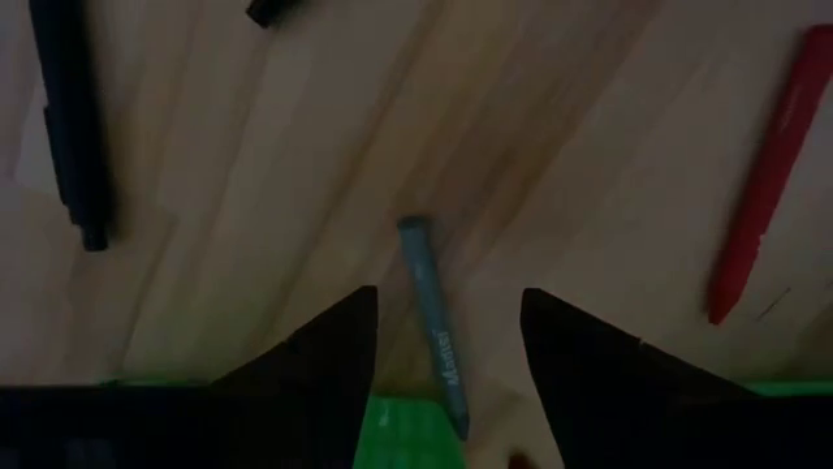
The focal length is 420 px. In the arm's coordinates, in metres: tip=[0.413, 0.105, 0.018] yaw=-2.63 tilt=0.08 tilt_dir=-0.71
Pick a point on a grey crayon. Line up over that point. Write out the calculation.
Grey crayon: pixel (432, 322)
Where the gripper would land: (453, 275)
Error right in the image ≈ -0.007 m
Error up in the image ≈ -0.016 m
Image right, in the arm's axes = (cos(yaw), sin(yaw)) = (cos(-2.63), sin(-2.63)) = (-0.872, -0.490)
Image up, in the arm's axes = (-sin(yaw), cos(yaw)) = (0.490, -0.872)
Move = error right × image right + error up × image up = -0.007 × (-0.872, -0.490) + (-0.016) × (0.490, -0.872) = (-0.002, 0.017) m
Target = tip + move = (0.413, 0.105) + (-0.002, 0.017) = (0.411, 0.122) m
Distance to move = √((-0.002)² + 0.017²) = 0.017 m
Already lined up (within 0.02 m)? 0.017 < 0.02, so yes
